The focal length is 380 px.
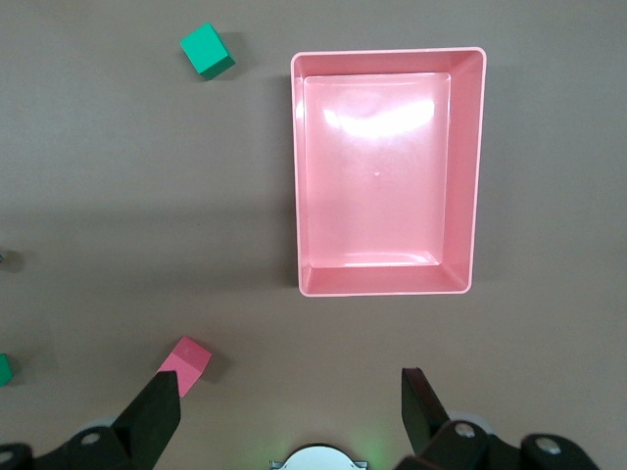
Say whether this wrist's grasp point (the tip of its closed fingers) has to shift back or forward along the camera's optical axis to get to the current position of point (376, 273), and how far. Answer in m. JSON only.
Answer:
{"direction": "forward", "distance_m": 0.434}

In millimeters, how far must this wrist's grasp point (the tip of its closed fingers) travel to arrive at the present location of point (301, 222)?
382

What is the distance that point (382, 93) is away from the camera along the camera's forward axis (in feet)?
1.846

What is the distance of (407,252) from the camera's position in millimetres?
620

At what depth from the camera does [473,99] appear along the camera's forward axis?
494 millimetres

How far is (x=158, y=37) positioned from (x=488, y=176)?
1.771 ft

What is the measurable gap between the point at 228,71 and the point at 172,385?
1.707 ft

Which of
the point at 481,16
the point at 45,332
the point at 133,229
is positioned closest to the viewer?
the point at 481,16

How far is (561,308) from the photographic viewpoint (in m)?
0.640

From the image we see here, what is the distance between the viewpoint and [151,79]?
1.852ft

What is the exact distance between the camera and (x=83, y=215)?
2.019 feet

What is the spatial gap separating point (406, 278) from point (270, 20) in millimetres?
429

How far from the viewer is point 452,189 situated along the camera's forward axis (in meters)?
0.570

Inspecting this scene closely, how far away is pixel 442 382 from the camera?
0.678 metres

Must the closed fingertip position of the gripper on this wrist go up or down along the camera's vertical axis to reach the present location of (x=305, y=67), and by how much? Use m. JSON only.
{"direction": "up", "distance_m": 0.289}

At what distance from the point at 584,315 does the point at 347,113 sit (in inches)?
20.78

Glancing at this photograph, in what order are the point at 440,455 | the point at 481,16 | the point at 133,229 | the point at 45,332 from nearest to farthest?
the point at 440,455
the point at 481,16
the point at 133,229
the point at 45,332

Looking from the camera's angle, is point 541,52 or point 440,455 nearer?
point 440,455

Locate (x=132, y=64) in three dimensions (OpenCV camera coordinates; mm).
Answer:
(-272, -257, 559)

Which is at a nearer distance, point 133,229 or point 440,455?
point 440,455

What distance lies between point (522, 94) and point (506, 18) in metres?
0.110

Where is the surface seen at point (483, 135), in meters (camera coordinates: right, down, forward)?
(0.256, -0.154, 0.576)

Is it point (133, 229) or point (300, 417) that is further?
point (300, 417)

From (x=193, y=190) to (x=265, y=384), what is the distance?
1.200 ft

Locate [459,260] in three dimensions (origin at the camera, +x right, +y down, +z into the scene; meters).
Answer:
(0.210, 0.036, 0.551)

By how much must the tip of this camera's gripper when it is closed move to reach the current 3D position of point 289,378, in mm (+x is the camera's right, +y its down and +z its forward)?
(-36, 196, 518)

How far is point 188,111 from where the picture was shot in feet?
1.886
